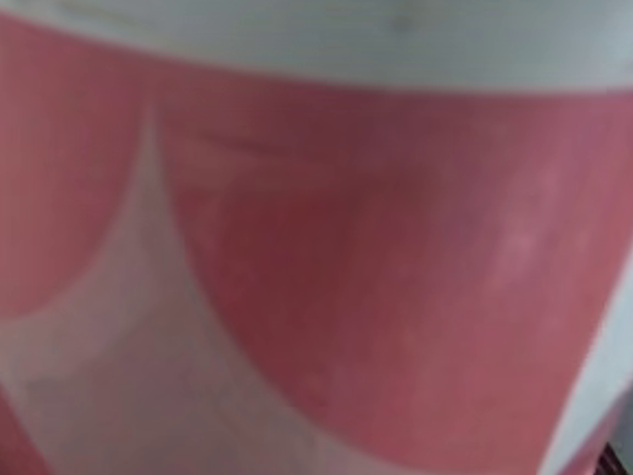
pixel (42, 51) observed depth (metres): 0.046
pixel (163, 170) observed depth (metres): 0.048
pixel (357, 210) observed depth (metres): 0.049
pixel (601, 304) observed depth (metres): 0.059
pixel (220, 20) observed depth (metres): 0.043
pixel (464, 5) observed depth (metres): 0.043
